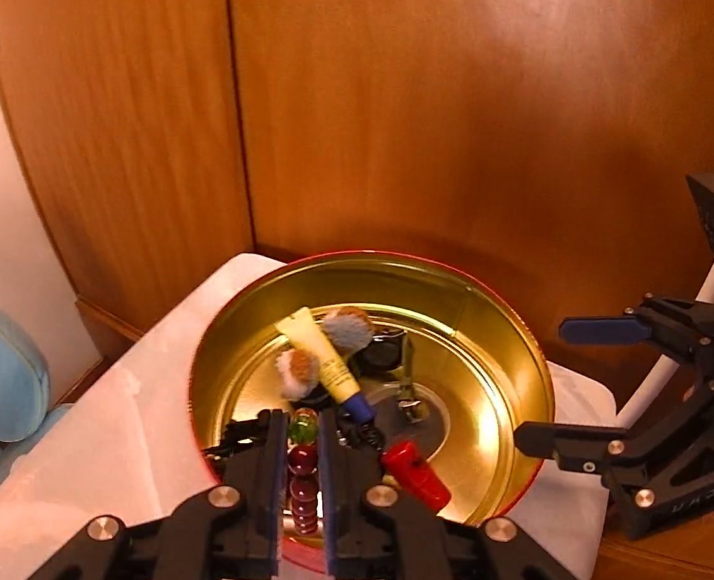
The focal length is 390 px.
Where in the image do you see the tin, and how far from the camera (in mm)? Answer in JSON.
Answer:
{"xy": [502, 311], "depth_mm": 320}

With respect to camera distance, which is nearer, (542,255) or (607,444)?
(607,444)

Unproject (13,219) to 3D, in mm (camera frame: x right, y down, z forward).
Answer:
(-863, -214, 689)

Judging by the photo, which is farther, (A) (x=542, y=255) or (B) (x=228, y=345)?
(A) (x=542, y=255)

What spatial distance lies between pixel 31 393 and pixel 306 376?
0.636 metres

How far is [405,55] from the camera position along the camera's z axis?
30.5cm

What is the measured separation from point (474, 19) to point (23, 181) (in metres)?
1.036

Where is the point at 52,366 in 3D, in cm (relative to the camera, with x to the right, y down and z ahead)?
(-94.7, 22.2, 91.6)

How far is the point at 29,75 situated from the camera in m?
0.463

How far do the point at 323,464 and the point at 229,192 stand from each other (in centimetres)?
43.2

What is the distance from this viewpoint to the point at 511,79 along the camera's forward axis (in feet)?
0.918

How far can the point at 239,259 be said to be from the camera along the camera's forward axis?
1.579 ft

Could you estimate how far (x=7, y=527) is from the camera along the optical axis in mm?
181

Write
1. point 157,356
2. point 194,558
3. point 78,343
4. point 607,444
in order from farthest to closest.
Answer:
1. point 78,343
2. point 157,356
3. point 607,444
4. point 194,558

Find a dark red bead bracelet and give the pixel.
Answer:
[303,485]

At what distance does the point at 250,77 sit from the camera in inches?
14.83

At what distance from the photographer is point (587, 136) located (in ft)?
0.905

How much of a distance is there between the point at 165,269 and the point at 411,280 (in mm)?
467

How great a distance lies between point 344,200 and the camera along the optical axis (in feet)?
1.412
